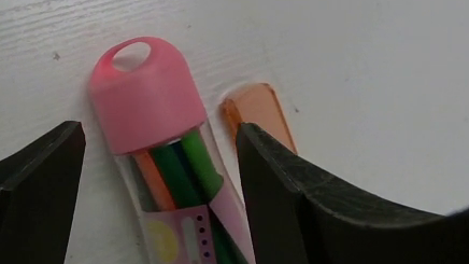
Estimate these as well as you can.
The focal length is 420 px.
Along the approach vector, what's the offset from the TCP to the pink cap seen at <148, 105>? Roughly 1.3 centimetres
